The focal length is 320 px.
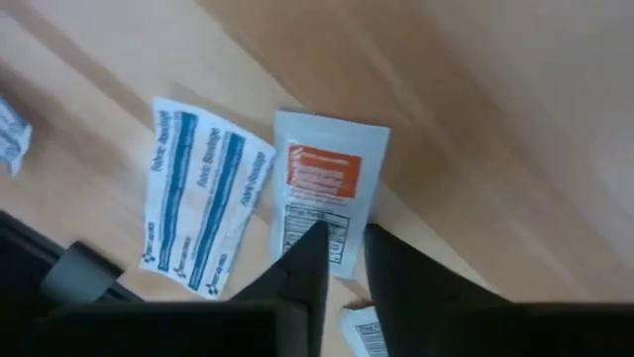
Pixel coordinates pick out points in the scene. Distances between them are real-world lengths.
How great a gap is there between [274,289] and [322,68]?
6.0 cm

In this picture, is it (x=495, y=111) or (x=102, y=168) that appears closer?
(x=495, y=111)

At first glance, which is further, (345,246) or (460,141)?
(345,246)

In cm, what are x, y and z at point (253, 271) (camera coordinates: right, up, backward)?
(-2.6, -3.7, -13.0)

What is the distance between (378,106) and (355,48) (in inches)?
0.68

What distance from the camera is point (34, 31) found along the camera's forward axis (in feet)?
0.327

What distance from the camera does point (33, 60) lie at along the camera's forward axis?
4.09 inches

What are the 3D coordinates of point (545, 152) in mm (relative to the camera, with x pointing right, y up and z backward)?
(64, 8, -90)

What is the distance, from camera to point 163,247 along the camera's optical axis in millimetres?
132

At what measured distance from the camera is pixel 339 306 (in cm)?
13.1

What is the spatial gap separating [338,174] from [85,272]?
125 millimetres

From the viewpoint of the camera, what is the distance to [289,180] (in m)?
0.108

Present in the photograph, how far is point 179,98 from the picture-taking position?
10.2 centimetres

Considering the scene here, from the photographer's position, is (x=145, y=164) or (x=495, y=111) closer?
(x=495, y=111)

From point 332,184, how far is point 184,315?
75mm

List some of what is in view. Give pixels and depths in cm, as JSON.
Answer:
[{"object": "orange-marked packet", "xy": [322, 193], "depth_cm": 10.8}]

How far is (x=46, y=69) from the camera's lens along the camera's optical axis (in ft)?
0.344

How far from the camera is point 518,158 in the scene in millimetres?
92
